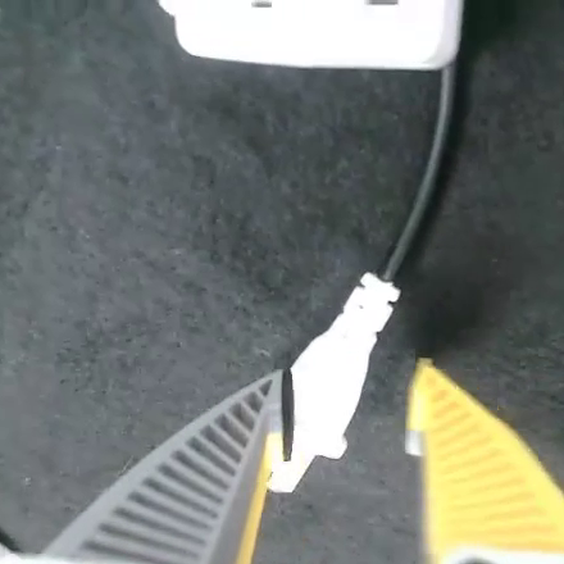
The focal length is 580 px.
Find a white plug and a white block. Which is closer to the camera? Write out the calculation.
White plug: pixel (323, 386), depth: about 13.2 cm
White block: pixel (315, 33), depth: about 10.4 cm
Depths: 10.4 < 13.2
Answer: white block
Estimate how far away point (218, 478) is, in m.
0.10
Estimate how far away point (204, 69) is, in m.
0.13
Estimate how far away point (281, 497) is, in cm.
16.3
